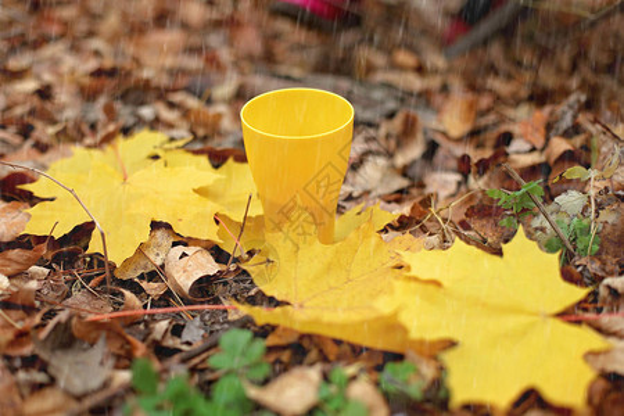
How far is the yellow plastic cup at x=298, y=156 located from the cup rim at x=297, y=137?
=> 0.015 m
Quick one: is the yellow plastic cup under 0.04 m wide?
=> no
Along the viewing direction, how far away is the yellow plastic cup?
=> 0.586 m
Do you know how wide the brown leaf at x=75, y=361 is?
=> 0.046 m
Tell me how long the cup rim is, end to end.
=> 0.081 m
